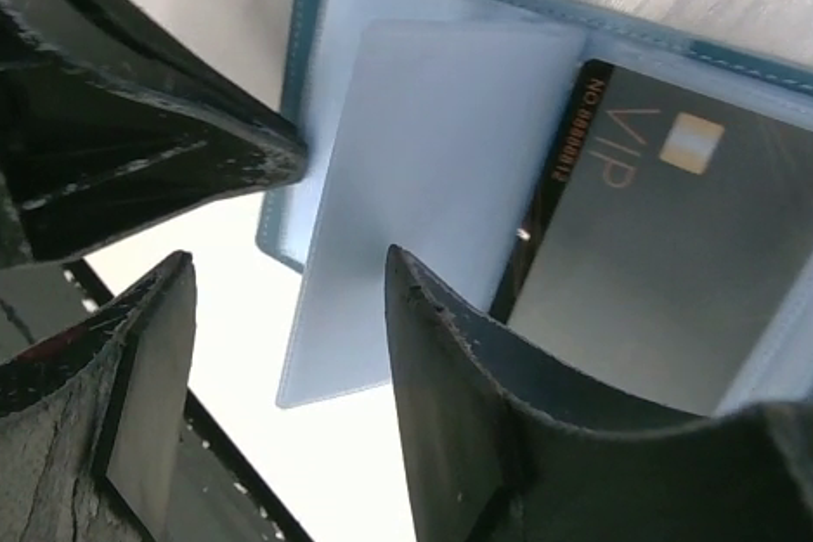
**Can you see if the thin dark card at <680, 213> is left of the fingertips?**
no

